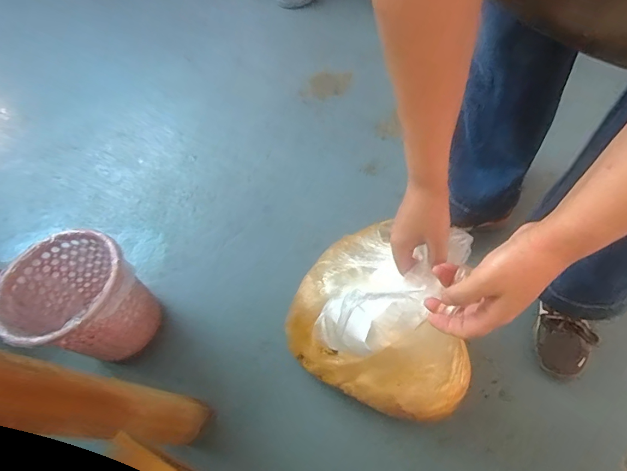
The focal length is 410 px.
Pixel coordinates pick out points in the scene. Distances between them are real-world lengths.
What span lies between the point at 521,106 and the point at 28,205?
1.157 meters

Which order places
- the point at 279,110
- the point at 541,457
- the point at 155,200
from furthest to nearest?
the point at 279,110, the point at 155,200, the point at 541,457

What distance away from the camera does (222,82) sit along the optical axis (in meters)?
1.482

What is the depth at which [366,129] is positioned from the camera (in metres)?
1.113

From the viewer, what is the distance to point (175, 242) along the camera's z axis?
999mm

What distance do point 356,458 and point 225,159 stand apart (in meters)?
0.794

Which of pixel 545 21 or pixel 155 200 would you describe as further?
pixel 155 200

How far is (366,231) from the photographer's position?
2.170 ft

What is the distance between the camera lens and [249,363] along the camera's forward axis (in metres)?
0.801

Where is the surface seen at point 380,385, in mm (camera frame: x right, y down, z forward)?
(106, 233, 626)

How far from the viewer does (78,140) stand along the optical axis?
1.275 meters

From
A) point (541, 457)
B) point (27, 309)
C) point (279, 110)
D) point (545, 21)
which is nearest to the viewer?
point (545, 21)

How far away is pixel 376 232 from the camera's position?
2.078ft

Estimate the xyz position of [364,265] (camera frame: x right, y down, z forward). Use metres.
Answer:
(0.079, 0.046, 0.610)

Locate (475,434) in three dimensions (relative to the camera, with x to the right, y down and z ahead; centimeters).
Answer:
(28.2, 34.7, 68.4)

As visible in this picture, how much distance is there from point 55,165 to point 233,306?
27.05 inches

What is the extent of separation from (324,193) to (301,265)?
0.211 metres

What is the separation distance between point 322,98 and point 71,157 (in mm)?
713

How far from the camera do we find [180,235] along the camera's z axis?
1010mm

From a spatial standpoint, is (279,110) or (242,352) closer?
(242,352)

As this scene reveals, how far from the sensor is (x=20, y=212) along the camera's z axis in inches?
42.94

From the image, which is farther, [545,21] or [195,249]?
[195,249]

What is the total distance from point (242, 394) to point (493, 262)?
582 mm
